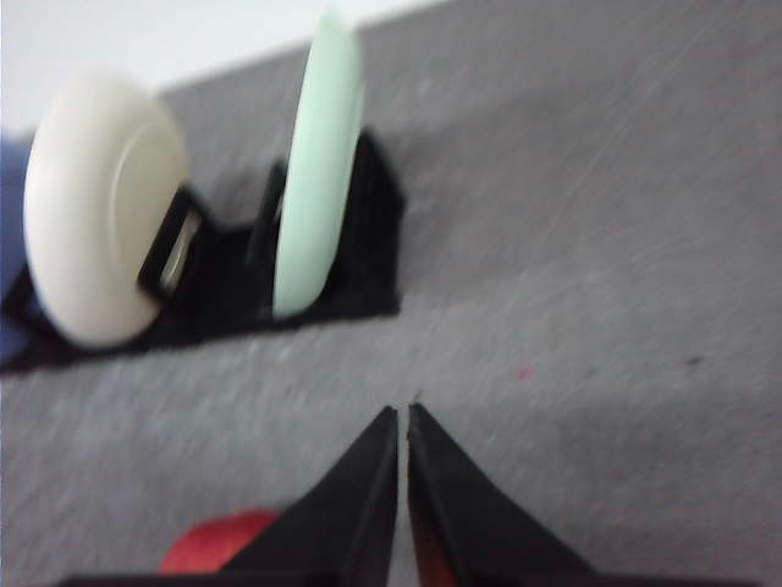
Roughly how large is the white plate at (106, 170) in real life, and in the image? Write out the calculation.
Actual span ~ 17.0 cm
Edges: (71, 340), (126, 84)
Apparent span = sqrt((126 - 71)**2 + (340 - 84)**2) = 262 px
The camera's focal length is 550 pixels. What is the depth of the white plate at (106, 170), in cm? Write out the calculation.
Distance = focal length * actual span / apparent span = 550 * 17.0 / 262 = 35.7 cm
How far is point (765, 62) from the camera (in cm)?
40.8
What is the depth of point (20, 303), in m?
0.430
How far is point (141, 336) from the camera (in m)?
0.429
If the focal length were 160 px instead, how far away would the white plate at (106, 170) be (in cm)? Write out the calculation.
Distance = focal length * actual span / apparent span = 160 * 17.0 / 262 = 10.4 cm
